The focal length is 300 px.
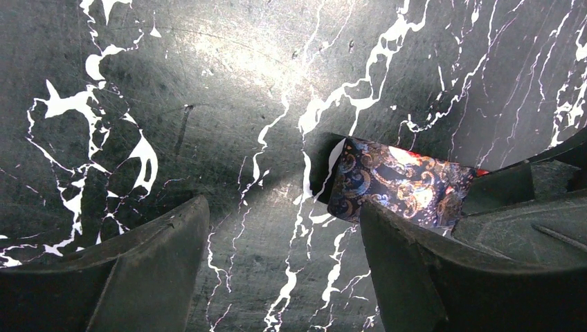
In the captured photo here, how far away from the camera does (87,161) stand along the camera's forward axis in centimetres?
13.0

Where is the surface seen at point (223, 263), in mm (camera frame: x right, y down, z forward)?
(-37, 54, 170)

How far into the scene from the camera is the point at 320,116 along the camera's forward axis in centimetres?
16.8

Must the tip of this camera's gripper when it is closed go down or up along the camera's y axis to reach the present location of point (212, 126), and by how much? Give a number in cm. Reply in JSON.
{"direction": "up", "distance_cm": 3.8}

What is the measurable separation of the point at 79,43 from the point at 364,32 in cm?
13.6

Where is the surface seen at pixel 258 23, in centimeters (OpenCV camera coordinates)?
(-1.4, -6.9, 14.1)

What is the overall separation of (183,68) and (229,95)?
0.02m

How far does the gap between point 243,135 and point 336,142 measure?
0.186 feet

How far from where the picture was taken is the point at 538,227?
142 mm

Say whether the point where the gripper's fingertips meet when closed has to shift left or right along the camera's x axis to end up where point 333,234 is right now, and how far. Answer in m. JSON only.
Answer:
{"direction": "right", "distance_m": 0.032}

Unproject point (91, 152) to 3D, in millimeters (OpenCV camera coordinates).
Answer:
(-86, -7, 129)

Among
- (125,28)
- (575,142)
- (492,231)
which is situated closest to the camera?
(125,28)

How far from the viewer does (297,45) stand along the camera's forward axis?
15.2cm

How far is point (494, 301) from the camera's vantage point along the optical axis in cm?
5.4

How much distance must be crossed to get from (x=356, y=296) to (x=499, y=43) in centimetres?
20.7

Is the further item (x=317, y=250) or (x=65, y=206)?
(x=317, y=250)

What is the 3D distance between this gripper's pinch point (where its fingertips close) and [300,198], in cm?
3.0

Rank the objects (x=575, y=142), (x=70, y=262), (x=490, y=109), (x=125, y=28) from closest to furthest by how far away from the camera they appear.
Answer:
(x=70, y=262)
(x=125, y=28)
(x=575, y=142)
(x=490, y=109)

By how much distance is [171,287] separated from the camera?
0.10 m

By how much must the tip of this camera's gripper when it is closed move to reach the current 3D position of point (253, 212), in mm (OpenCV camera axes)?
(-17, 7, 19)

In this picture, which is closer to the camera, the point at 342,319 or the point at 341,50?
the point at 341,50

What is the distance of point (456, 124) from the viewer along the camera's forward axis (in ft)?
0.70

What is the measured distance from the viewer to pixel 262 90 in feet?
0.50

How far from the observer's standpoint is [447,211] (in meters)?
0.17

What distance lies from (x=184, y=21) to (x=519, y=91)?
9.69 inches

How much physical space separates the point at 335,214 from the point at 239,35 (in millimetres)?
102

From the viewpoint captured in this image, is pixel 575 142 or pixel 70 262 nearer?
pixel 70 262
